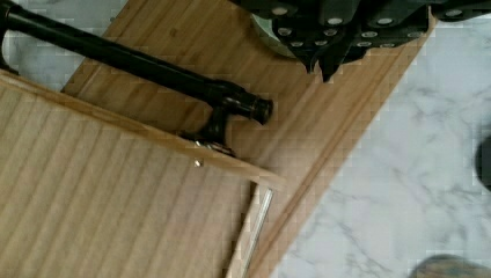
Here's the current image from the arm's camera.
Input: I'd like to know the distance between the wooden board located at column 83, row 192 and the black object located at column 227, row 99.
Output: 0.182m.
